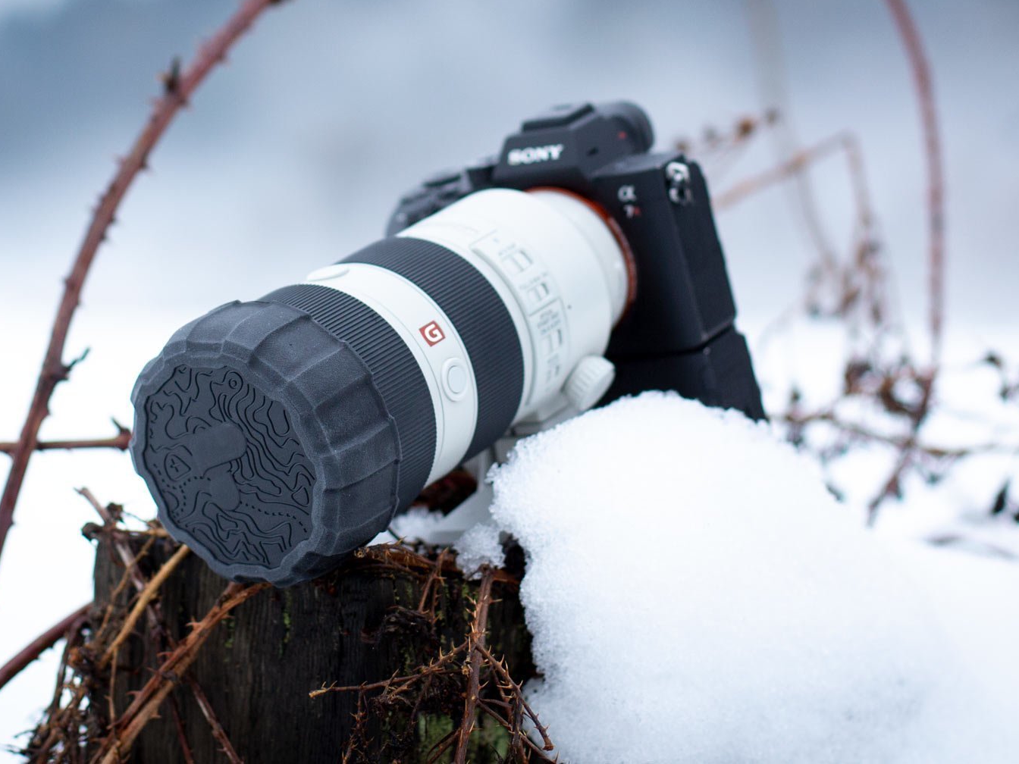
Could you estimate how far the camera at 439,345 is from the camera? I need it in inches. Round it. 21 inches
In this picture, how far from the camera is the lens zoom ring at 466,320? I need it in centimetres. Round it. 56 centimetres
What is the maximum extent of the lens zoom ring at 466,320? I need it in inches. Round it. 3 inches
